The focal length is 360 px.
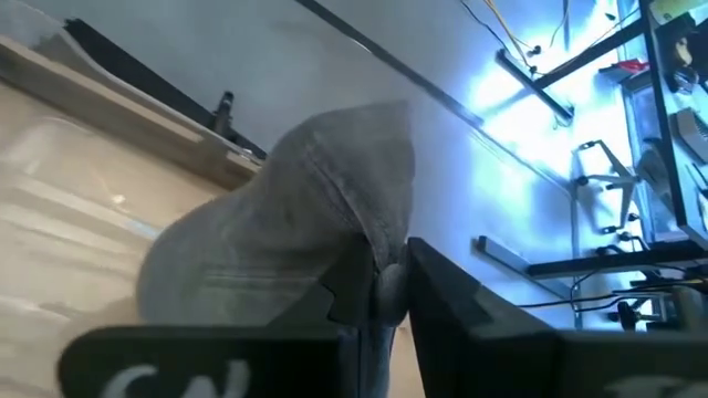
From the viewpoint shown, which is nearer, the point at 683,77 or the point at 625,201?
the point at 683,77

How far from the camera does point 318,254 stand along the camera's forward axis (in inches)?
4.88

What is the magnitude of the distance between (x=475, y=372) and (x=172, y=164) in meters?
0.320

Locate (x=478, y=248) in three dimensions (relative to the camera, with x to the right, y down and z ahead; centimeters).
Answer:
(60.0, 23.4, 175.3)

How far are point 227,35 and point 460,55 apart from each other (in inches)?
54.40

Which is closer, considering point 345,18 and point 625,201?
point 345,18

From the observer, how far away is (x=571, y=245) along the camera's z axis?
2.193 meters

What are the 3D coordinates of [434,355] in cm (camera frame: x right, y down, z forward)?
(1.7, 3.4, 7.8)

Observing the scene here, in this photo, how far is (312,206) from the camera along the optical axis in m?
0.121

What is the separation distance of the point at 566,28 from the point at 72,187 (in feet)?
12.100

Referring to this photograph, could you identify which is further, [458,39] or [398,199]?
[458,39]

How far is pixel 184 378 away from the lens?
0.113ft

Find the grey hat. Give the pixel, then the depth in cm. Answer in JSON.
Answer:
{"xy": [385, 275], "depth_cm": 10.0}

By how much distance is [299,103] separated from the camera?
1434mm

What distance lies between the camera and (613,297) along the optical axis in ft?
6.767

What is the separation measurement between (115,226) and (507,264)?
5.995 ft

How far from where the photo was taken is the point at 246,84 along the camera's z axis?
4.364 feet

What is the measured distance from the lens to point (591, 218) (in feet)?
7.885
